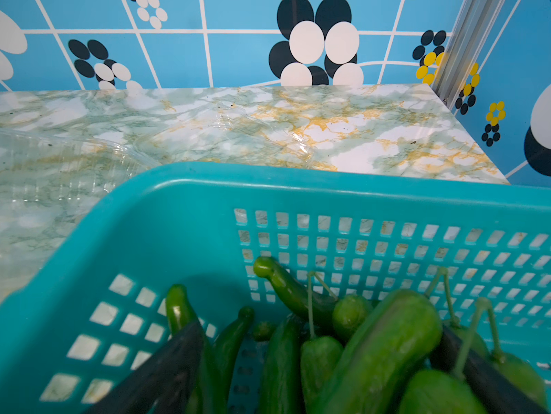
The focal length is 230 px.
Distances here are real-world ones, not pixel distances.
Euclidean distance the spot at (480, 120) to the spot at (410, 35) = 0.176 metres.
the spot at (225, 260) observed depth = 0.134 metres.
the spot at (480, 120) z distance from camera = 0.333 metres.
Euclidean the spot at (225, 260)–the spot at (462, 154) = 0.307 metres.
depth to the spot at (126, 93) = 0.392 metres.
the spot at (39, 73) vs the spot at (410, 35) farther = The spot at (39, 73).
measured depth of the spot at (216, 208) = 0.113 metres.
